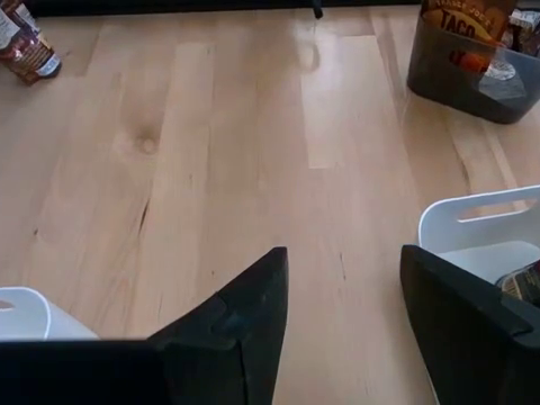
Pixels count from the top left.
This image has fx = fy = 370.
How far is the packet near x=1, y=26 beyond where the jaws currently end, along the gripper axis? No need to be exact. About 30 cm
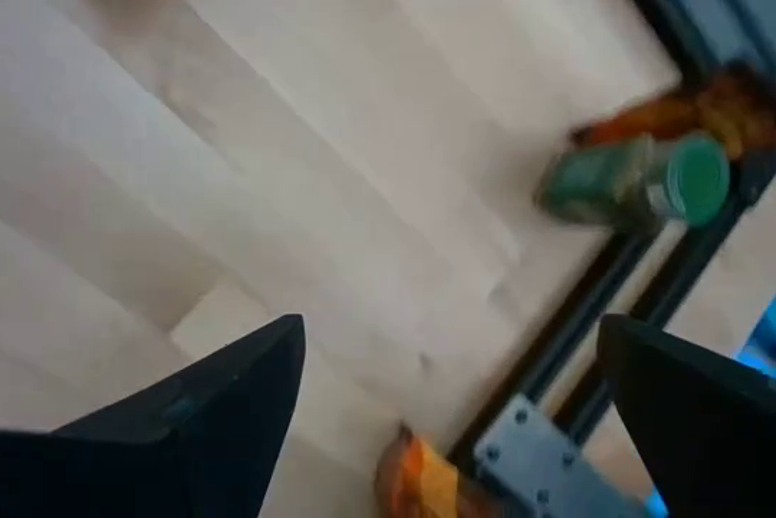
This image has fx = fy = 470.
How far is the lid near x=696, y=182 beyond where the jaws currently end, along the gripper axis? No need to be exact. About 15 cm
